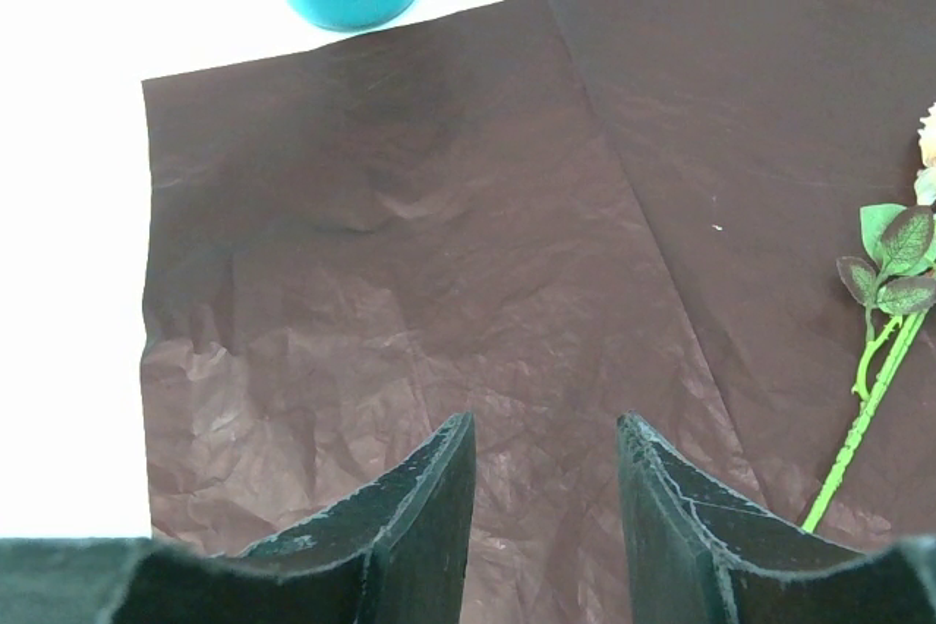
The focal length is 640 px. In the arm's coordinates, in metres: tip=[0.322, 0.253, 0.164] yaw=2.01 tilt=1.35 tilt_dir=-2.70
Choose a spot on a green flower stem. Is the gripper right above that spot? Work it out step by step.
Green flower stem: at (913, 321)
Where the gripper would land: (555, 540)
Error right in the picture ≈ 0.175 m
Error up in the picture ≈ 0.099 m
Picture right, in the arm's axes = (cos(yaw), sin(yaw)) = (cos(2.01), sin(2.01)) = (-0.425, 0.905)
Picture up, in the arm's axes = (-sin(yaw), cos(yaw)) = (-0.905, -0.425)
Move = error right · picture right + error up · picture up = 0.175 · (-0.425, 0.905) + 0.099 · (-0.905, -0.425) = (-0.164, 0.116) m
New position = tip + move = (0.322, 0.253) + (-0.164, 0.116) = (0.158, 0.369) m
Distance to move = √((-0.164)² + 0.116²) = 0.201 m
Lined up (within 0.02 m)? 0.201 ≥ 0.02, so no
